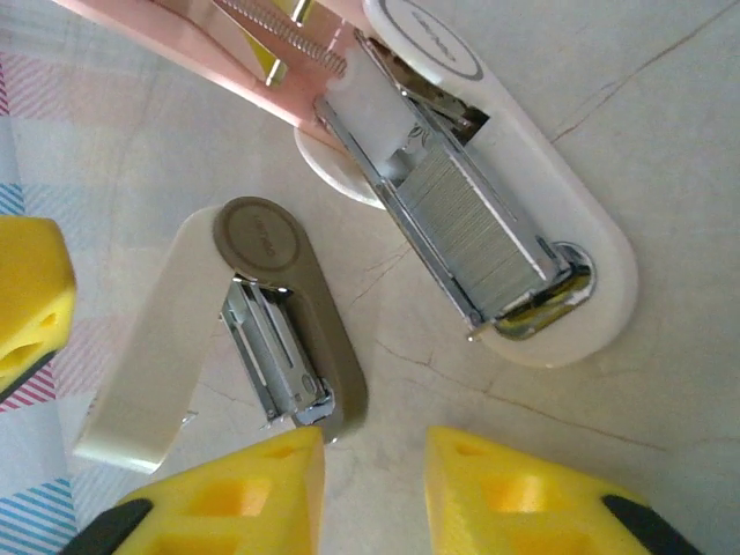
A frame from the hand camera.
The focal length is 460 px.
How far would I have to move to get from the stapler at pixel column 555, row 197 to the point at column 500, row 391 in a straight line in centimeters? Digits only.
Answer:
3.9
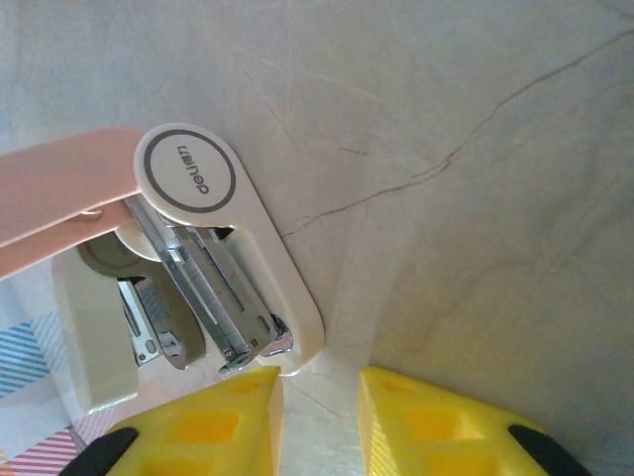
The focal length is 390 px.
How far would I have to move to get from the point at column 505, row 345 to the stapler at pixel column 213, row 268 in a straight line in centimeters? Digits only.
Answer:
6.2
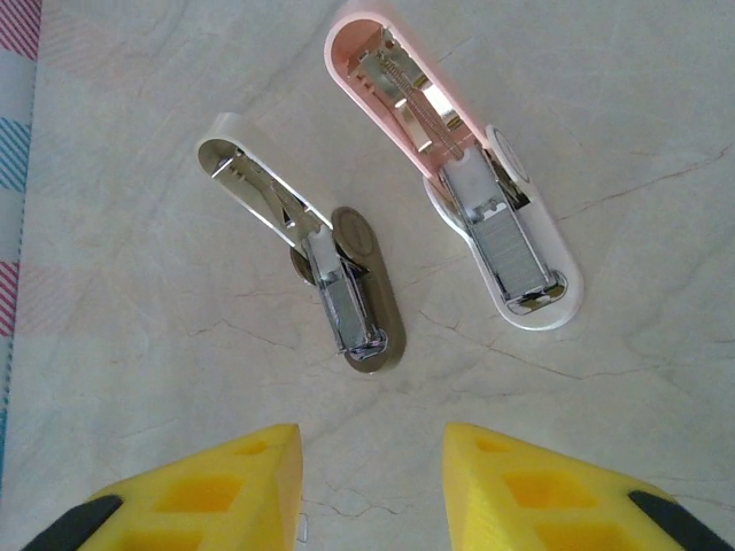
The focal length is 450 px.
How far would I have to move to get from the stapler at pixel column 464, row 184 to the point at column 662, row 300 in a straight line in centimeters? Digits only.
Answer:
6.7
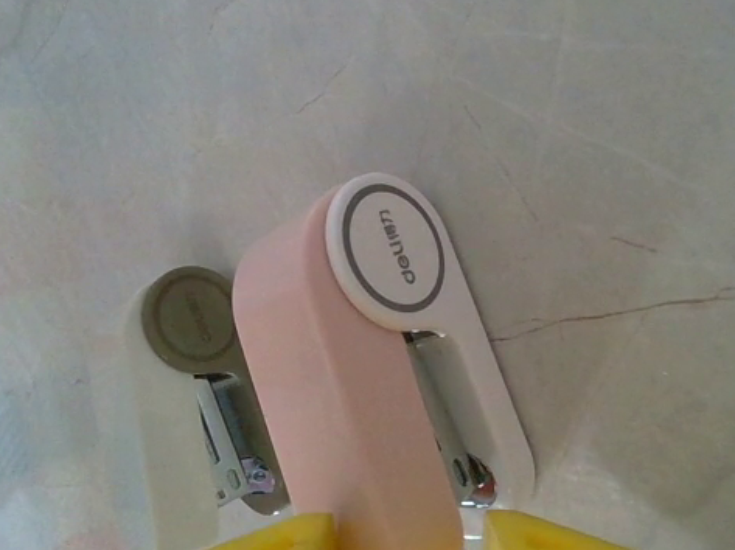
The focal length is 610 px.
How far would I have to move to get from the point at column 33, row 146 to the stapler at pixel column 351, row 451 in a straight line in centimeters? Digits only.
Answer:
19.2
